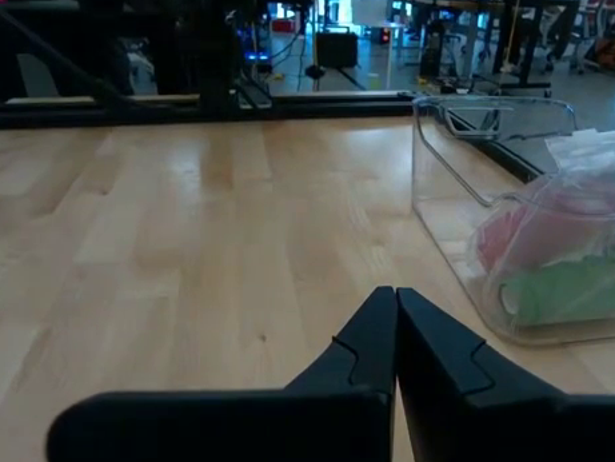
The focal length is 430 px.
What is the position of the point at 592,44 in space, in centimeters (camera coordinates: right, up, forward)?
(318.7, 208.6, 448.7)

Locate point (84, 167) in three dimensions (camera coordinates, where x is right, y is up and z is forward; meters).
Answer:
(-0.263, 0.075, 0.542)

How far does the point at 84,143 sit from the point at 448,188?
48.2cm

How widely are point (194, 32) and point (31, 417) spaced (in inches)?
21.27

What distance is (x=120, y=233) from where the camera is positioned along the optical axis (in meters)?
0.41

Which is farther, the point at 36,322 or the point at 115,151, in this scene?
the point at 115,151

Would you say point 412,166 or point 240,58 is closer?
point 412,166

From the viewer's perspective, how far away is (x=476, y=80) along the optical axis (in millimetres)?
4387

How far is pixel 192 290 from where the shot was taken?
1.111 feet

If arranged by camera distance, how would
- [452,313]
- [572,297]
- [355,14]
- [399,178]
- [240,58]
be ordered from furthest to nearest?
[355,14]
[240,58]
[399,178]
[452,313]
[572,297]

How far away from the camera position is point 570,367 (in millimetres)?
261

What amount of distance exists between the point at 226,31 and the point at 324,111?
0.638ft

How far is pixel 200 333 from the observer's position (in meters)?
0.30

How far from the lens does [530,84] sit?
4.24 metres

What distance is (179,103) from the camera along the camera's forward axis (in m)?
0.73

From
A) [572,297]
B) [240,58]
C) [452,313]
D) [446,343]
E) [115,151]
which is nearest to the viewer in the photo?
[446,343]

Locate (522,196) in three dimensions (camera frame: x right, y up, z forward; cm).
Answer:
(12.2, 1.9, 23.4)

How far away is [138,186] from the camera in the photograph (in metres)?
0.50

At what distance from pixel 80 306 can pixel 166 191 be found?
18.8 cm

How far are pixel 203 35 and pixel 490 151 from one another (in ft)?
1.44

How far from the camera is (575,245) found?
229 mm

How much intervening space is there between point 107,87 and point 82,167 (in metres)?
0.19

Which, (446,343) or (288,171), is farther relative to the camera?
(288,171)
